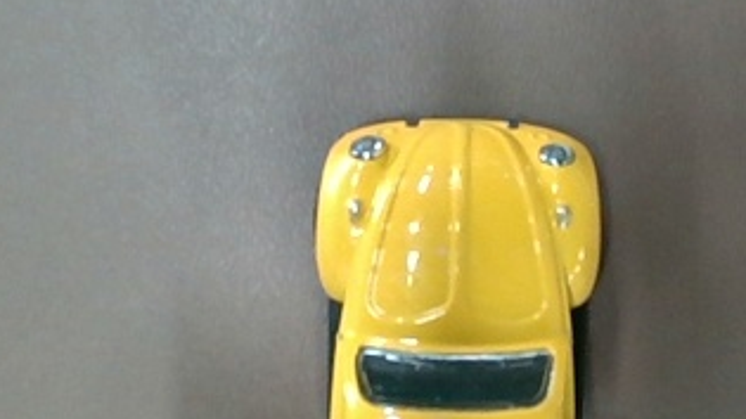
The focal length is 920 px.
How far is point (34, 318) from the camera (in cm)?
17.0
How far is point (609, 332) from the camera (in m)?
0.17
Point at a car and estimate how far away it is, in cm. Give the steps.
Position in the image: (453, 377)
Edges: (330, 407), (574, 407)
Apparent span = 574 − 330 = 244 px
Actual span ≈ 3.7 cm
Distance from the camera = focal length × actual span / apparent span = 920 × 3.7 / 244 = 14.0 cm
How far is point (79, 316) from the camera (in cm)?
17.0
